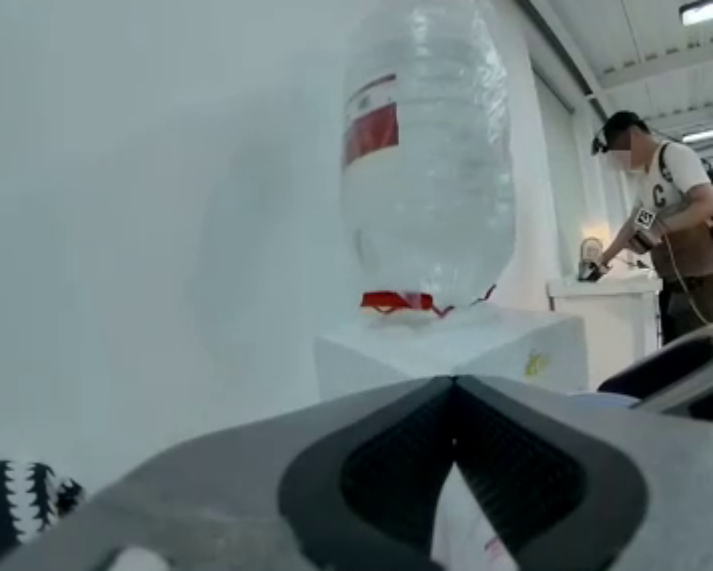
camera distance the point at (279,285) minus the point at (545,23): -737mm.
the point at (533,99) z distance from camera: 1266mm.
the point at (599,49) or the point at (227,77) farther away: The point at (599,49).
